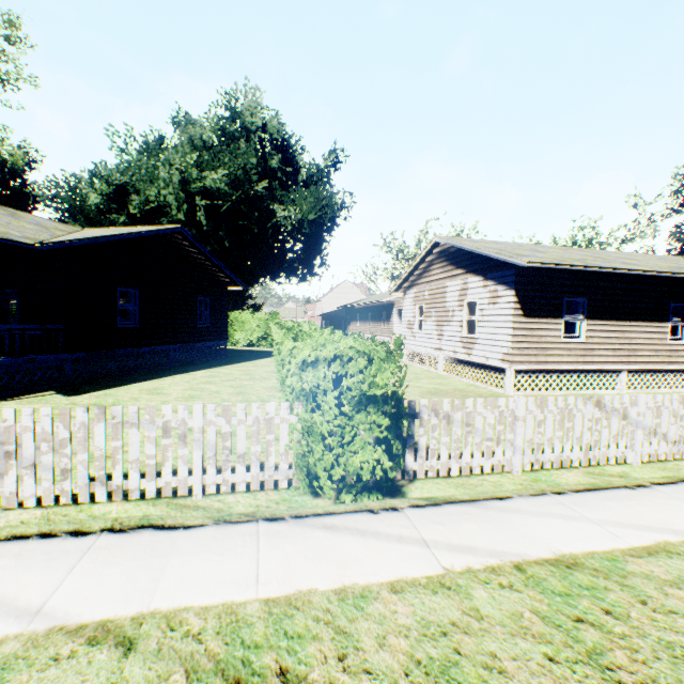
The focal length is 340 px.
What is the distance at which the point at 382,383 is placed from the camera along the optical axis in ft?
14.1

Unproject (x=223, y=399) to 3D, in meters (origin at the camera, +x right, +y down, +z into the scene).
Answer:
(-3.60, 1.74, 10.42)

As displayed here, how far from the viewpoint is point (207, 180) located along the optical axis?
1205 inches

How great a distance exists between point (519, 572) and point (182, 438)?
4.15 m

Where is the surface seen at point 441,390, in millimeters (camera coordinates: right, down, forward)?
(3725, 1813, 12750)

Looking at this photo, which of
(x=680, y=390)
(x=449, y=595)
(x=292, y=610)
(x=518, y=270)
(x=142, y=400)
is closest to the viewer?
(x=292, y=610)

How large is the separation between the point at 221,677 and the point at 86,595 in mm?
1495

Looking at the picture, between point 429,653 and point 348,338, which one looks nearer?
point 429,653

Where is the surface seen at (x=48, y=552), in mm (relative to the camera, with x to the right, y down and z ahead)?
(-2905, 2080, 3387)

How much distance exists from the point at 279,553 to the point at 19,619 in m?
2.03

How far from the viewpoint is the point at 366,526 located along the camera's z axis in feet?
13.0

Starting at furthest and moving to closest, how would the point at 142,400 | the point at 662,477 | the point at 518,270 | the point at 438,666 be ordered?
the point at 518,270 > the point at 142,400 > the point at 662,477 > the point at 438,666

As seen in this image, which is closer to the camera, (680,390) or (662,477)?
(662,477)

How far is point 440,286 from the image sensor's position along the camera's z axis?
17109 millimetres

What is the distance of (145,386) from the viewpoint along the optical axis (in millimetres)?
11992

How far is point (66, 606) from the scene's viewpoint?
9.06ft

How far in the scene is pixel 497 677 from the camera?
2301 mm

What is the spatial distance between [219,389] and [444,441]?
8.68m

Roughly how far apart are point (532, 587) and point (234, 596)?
8.70 ft

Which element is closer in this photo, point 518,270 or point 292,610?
point 292,610

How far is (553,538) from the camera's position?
12.6 feet

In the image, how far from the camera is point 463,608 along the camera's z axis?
2.85 m

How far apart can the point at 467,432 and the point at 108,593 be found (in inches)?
188
